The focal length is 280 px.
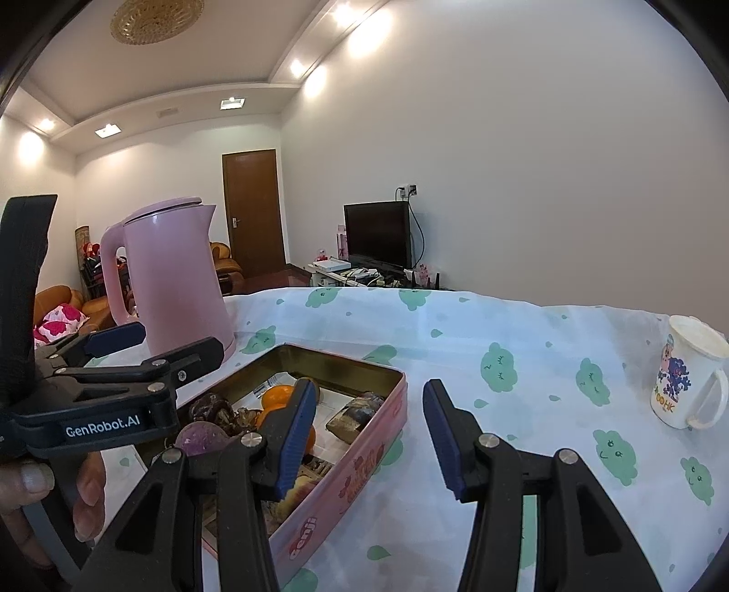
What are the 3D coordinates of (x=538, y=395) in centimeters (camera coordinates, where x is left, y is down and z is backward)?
(-17.7, 8.5, -24.4)

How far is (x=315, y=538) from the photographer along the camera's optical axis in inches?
4.89

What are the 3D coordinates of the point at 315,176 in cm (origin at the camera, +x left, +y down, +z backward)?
(61.0, -158.1, -289.2)

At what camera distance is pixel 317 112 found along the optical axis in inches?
99.78

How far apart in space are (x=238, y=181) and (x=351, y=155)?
2.423 metres

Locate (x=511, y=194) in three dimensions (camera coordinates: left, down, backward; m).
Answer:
(-0.697, -0.585, -1.150)

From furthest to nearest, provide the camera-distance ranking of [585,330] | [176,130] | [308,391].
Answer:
[176,130], [585,330], [308,391]

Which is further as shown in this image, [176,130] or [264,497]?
[176,130]

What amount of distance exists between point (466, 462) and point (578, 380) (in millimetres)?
280

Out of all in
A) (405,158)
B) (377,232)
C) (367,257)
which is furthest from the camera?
(367,257)

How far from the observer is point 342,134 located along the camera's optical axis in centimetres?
222.8

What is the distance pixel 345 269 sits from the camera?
2.251 metres

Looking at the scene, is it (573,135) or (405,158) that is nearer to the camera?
(573,135)

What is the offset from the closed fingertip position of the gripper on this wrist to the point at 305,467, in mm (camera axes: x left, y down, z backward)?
(51, 83, -61)

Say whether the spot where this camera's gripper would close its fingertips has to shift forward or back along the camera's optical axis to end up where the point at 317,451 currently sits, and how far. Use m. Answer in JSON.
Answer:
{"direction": "forward", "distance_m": 0.077}

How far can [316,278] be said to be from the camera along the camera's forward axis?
8.478 feet

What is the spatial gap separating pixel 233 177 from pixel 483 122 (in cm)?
377.1

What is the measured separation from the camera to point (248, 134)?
11.311 feet

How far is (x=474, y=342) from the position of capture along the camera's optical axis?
0.317 meters

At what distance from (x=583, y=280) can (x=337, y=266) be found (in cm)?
181.1

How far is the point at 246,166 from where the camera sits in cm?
360.0

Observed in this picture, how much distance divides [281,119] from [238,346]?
15.152 feet

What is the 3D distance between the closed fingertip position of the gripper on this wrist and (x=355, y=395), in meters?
0.151

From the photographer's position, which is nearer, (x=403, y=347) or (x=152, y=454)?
(x=152, y=454)

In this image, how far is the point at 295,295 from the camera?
1.385 ft

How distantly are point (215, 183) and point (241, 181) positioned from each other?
1.370ft

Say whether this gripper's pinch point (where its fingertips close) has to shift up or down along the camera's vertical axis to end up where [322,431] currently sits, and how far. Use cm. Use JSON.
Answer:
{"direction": "down", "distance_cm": 6.6}
